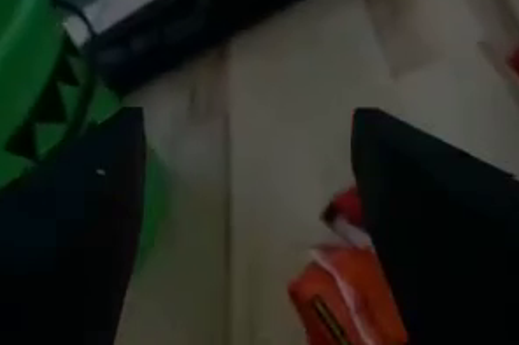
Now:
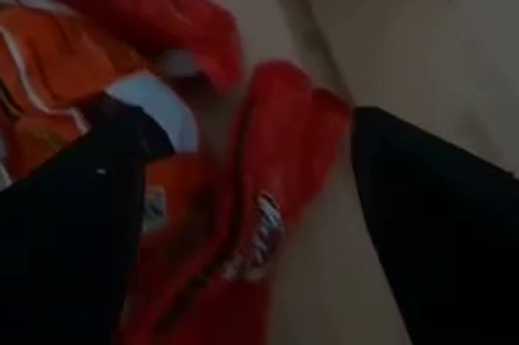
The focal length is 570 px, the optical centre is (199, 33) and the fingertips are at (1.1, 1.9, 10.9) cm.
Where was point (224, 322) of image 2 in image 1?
out of view
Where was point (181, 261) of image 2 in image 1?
out of view
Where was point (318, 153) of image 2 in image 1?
out of view
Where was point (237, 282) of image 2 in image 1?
out of view
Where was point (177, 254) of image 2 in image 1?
out of view
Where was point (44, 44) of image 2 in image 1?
[370, 286]
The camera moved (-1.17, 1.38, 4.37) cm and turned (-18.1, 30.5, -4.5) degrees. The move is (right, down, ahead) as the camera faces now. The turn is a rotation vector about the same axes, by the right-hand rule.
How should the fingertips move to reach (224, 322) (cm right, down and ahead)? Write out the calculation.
Match in image 1: out of view, so can't triangulate
Estimated depth ~ 12.6 cm
Right of the camera = (x - centre x) * depth / focal length = (224 - 199) * 12.6 / 570 = 0.6 cm
Down from the camera = (y - centre y) * depth / focal length = (322 - 33) * 12.6 / 570 = 6.4 cm
From the fingertips = (right, down, depth) - fingertips = (0.6, 6.4, 12.6) - (1.1, 1.9, 10.9) = (-0.5, 4.5, 1.7) cm
Between the fingers? no
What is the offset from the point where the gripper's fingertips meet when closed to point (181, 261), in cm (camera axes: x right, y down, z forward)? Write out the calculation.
Match in image 1: out of view, so can't triangulate
Estimated depth ~ 12.7 cm
Right of the camera = (x - centre x) * depth / focal length = (181 - 199) * 12.7 / 570 = -0.4 cm
Down from the camera = (y - centre y) * depth / focal length = (261 - 33) * 12.7 / 570 = 5.1 cm
From the fingertips = (right, down, depth) - fingertips = (-0.4, 5.1, 12.7) - (1.1, 1.9, 10.9) = (-1.5, 3.2, 1.8) cm
Between the fingers? no
